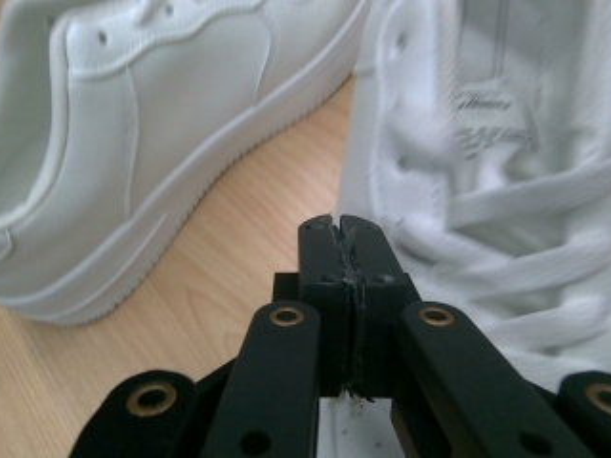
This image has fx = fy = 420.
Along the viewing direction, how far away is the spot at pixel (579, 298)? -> 0.119 meters
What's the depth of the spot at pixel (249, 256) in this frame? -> 0.205 meters
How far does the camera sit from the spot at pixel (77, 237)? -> 0.171 meters
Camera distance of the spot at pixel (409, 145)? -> 0.124 meters
